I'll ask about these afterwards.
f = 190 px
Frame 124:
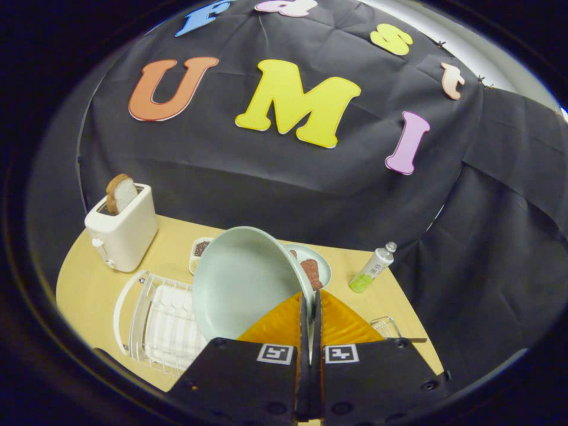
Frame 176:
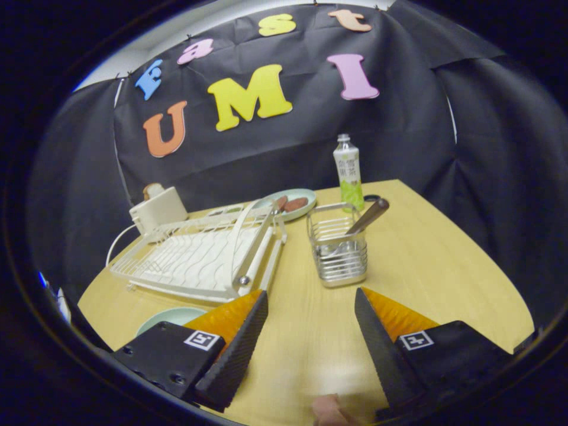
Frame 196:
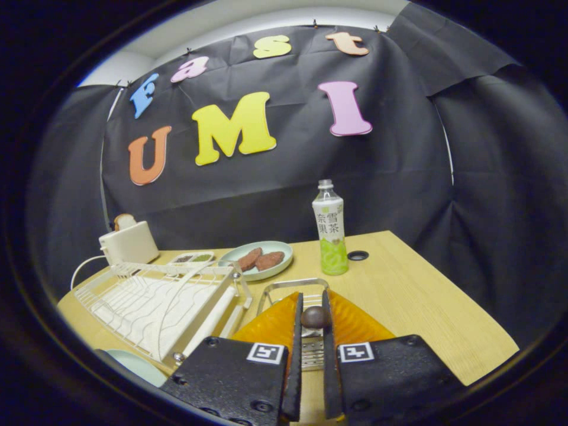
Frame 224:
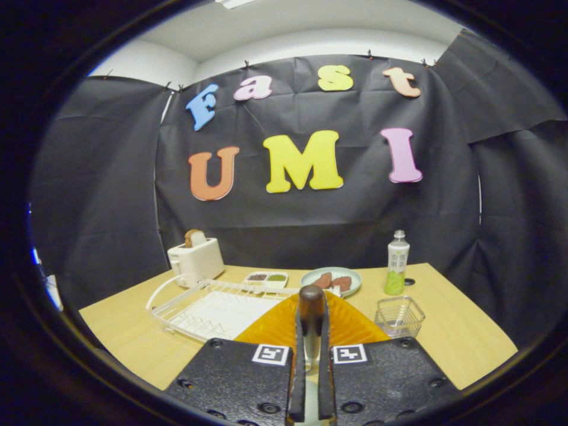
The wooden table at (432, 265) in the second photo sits 21 centimetres from the camera.
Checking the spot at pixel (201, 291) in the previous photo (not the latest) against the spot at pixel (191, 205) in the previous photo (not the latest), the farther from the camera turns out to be the spot at pixel (191, 205) in the previous photo (not the latest).
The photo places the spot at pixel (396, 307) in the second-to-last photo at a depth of 21 centimetres.
